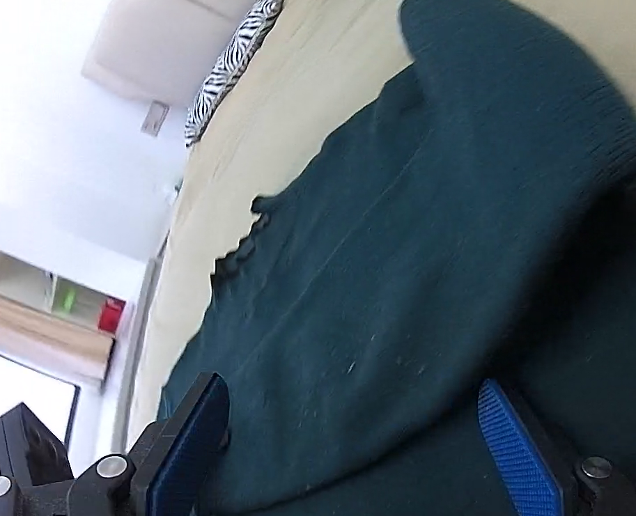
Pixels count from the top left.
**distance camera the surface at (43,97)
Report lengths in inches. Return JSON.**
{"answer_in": 69}

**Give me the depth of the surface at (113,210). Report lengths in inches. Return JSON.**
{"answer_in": 84}

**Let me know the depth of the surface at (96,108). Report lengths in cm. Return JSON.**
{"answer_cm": 184}

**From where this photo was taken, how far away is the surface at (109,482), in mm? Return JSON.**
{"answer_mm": 74}

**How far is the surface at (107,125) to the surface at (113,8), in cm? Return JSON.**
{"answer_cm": 63}

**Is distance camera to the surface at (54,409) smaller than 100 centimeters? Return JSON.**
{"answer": false}

